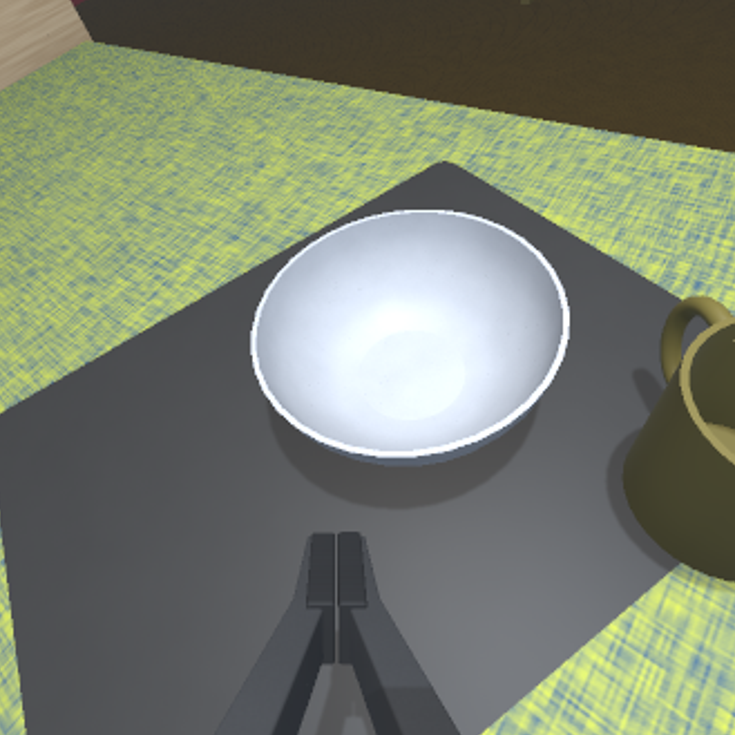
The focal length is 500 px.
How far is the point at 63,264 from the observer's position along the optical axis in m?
0.482

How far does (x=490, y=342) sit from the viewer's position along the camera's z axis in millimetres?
333

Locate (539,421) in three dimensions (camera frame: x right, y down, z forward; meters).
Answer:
(0.103, 0.032, 0.311)

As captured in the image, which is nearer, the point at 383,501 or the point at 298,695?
the point at 298,695

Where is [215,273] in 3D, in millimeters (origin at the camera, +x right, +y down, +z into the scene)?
(-138, -85, 435)

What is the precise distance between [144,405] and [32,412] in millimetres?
98

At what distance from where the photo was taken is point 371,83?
82.47 inches

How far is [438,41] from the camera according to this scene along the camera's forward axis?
7.249 ft

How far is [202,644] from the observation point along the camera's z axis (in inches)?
10.61

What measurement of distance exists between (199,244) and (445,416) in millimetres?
296

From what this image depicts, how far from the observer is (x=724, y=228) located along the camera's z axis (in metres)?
0.371

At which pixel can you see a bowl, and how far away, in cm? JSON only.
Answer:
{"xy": [409, 336], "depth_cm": 35.7}

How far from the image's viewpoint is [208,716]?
9.89 inches

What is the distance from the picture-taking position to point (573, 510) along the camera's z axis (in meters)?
0.279

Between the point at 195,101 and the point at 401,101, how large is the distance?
0.291 meters

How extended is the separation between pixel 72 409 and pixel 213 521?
16.1cm
